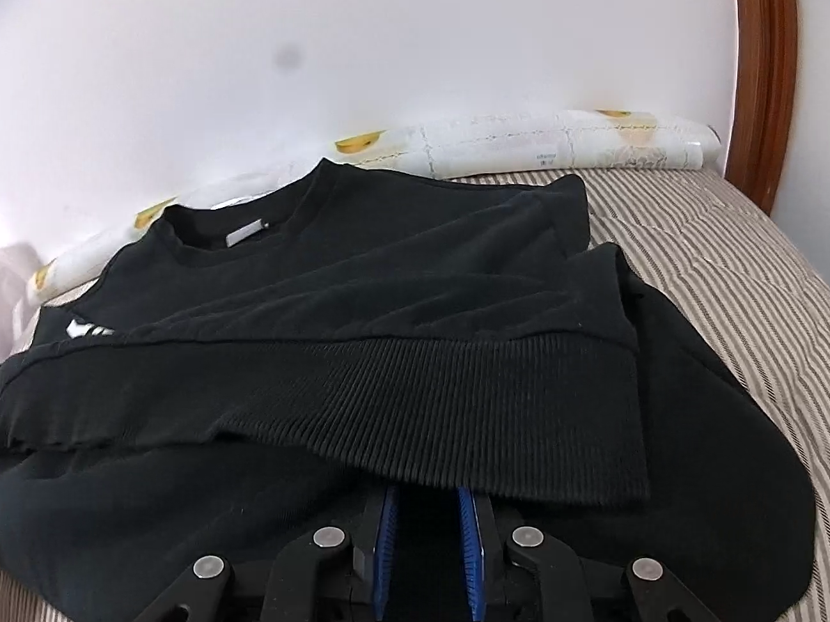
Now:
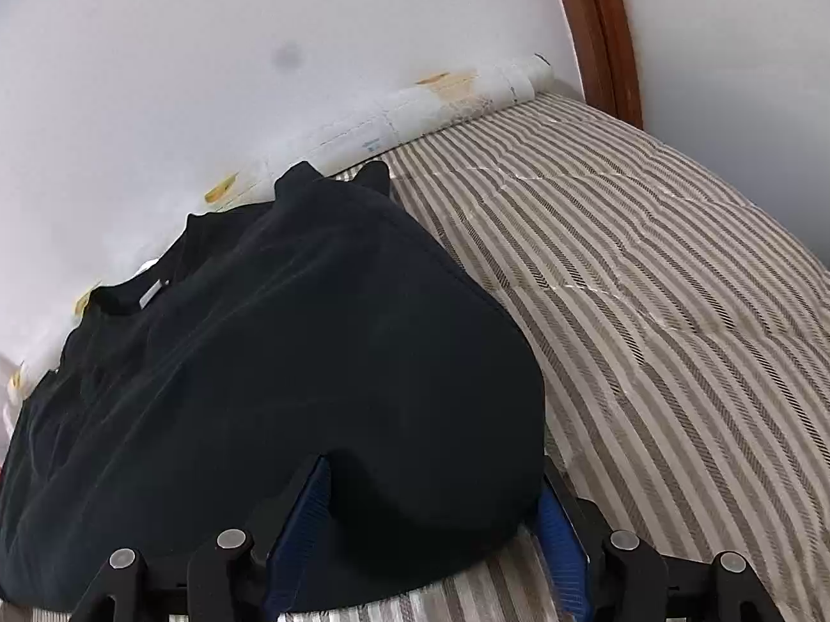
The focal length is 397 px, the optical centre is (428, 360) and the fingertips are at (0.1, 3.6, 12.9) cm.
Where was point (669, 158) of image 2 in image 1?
[822, 288]
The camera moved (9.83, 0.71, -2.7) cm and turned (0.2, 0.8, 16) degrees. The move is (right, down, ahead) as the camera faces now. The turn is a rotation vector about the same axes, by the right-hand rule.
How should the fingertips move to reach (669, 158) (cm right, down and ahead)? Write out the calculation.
Match in image 1: (822, 288)
Lens distortion: too large to triangulate
Estimated depth ~ 21.1 cm
Right of the camera ~ 16.7 cm
Down from the camera ~ -14.0 cm
Offset = (right, down, depth) - fingertips = (16.7, -14.0, 21.1) - (0.1, 3.6, 12.9) = (16.6, -17.6, 8.2) cm
If I closed now, would that point be between the fingertips? no
